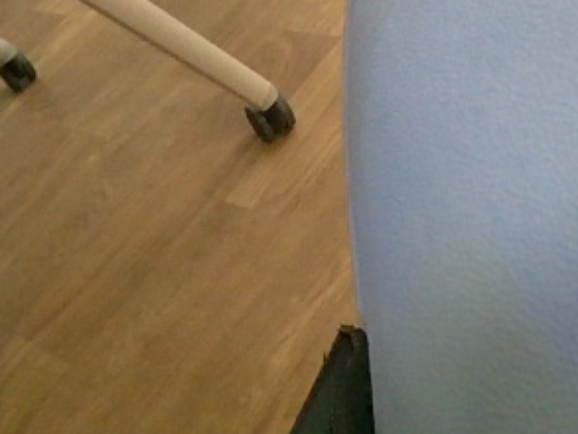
The picture puts the spot at (279, 204) at a depth of 827 millimetres.
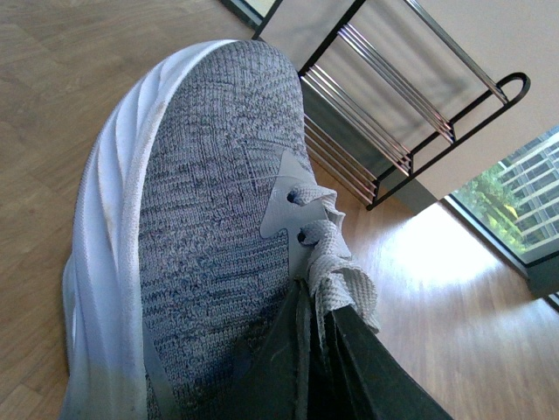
The picture puts the knit sneaker at (209, 227) at a depth of 117 millimetres.
